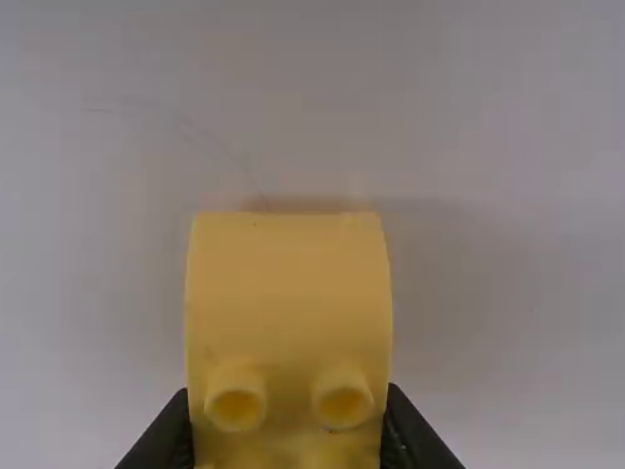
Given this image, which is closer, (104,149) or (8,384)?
(104,149)

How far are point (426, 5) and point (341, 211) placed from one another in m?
0.038

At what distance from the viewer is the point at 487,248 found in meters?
0.100

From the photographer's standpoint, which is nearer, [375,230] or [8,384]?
[375,230]

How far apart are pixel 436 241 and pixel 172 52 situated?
6.0 centimetres

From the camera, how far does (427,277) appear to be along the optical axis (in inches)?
4.03

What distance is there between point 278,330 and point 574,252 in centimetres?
6.4

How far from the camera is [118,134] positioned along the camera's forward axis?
0.283 feet

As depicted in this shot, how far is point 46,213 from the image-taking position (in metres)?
0.092

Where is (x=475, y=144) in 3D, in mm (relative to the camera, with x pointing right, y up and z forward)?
(30, 16, 90)

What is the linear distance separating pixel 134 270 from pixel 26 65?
42 mm

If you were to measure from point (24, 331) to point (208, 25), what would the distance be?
0.076 meters

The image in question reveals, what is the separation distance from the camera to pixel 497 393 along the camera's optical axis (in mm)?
117

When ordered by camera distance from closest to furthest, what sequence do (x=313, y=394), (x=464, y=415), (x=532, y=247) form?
(x=313, y=394) → (x=532, y=247) → (x=464, y=415)

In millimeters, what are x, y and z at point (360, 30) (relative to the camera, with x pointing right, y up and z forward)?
(8, 33, 81)

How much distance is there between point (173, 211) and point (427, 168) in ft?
0.160

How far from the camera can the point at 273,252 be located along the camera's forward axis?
0.081 meters

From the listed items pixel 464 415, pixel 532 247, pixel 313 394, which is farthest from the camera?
pixel 464 415

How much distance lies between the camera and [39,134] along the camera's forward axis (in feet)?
0.280

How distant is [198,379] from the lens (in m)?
0.077

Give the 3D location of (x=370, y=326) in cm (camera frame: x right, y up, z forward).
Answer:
(0.9, -1.5, 7.9)

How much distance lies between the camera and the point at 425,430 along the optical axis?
0.073m
